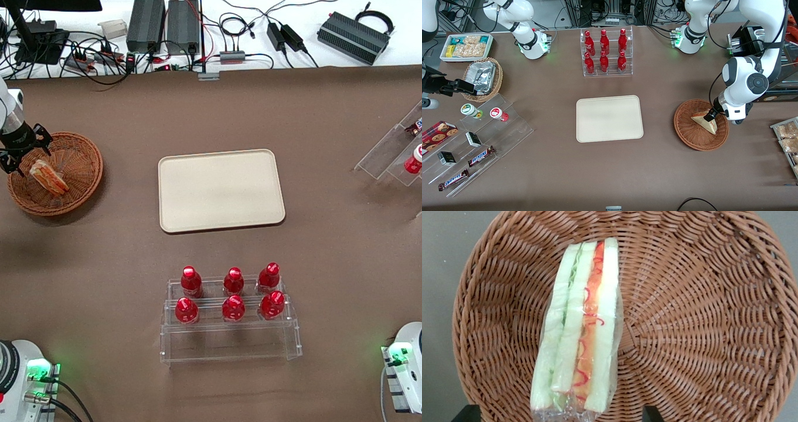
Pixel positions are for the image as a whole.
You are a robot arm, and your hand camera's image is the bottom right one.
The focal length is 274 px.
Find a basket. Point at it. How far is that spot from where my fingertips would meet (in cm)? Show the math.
Where the fingertips would meet: pixel (563, 409), depth ≈ 16.3 cm
Basket: pixel (695, 326), depth ≈ 25.7 cm
Forward = object depth - fingertip depth = 25.7 - 16.3 = 9.4 cm
Right of the fingertips ≈ 11.7 cm
Down from the fingertips ≈ -4.8 cm
Total distance = √(forward² + right² + down²) = √(9.4² + 11.7² + (-4.8)²) = 15.8 cm
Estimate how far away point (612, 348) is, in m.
0.18
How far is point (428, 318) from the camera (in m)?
0.30
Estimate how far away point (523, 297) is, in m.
0.27
